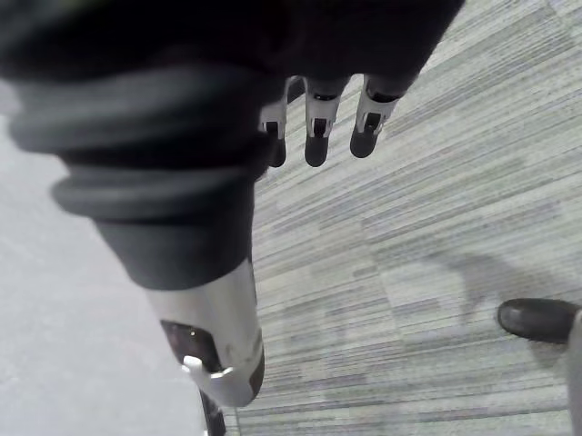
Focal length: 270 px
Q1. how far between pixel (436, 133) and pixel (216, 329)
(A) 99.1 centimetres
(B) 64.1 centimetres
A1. B

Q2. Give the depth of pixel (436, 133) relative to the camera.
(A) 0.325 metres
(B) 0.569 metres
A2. B

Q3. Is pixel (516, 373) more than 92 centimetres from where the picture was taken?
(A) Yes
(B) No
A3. B

